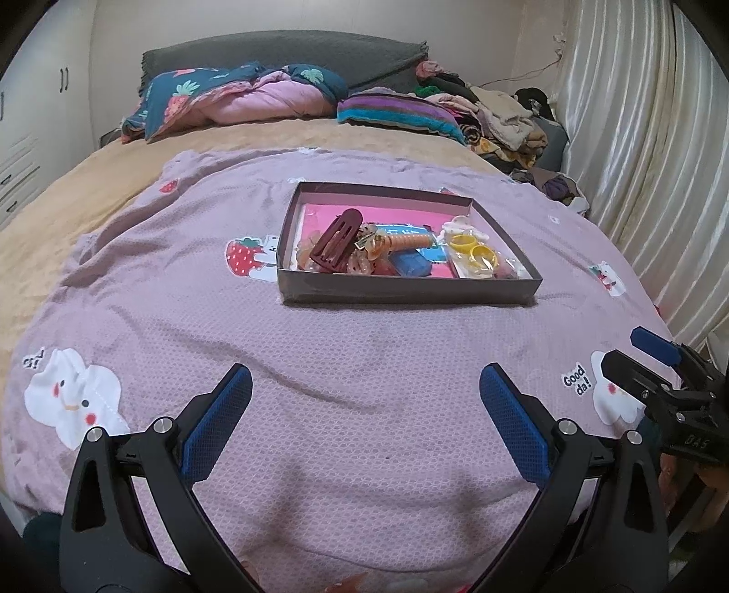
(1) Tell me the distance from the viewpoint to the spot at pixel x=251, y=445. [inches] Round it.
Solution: 6 in
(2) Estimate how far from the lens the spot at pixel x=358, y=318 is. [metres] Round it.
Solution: 0.26 m
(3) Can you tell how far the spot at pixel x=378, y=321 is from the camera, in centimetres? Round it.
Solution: 26 cm
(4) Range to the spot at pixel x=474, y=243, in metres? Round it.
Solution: 0.32 m
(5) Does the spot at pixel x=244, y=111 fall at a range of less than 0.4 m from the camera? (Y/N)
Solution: N
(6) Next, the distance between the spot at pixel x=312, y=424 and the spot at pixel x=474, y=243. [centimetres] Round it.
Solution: 26 cm
